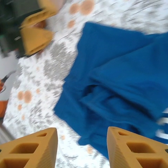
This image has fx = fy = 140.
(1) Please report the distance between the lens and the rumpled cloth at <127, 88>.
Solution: 20.5 centimeters
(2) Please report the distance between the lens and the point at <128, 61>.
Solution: 22.4 centimeters
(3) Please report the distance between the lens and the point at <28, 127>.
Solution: 41.5 centimeters
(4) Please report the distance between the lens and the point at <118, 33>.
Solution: 26.8 centimeters
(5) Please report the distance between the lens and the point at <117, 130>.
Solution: 8.6 centimeters
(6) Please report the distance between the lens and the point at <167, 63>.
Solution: 19.4 centimeters
